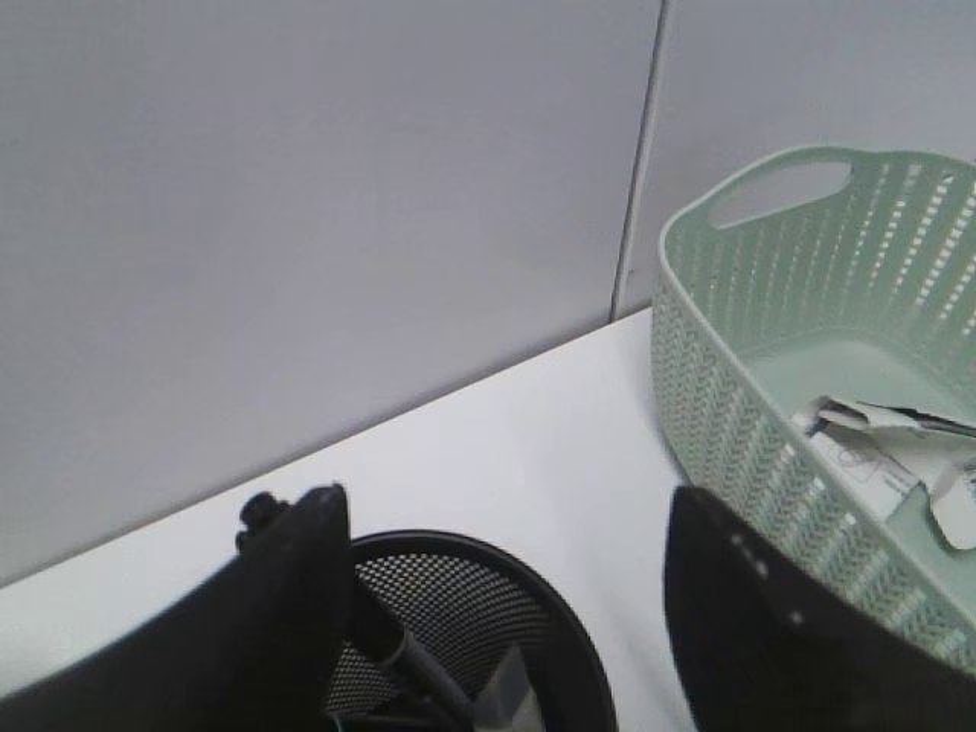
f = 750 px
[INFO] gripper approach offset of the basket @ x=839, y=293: 22.0 cm
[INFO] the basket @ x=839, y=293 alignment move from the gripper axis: 15.1 cm to the right and 2.5 cm down
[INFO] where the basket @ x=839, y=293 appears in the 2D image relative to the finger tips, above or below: above
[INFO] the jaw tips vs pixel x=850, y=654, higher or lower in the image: higher
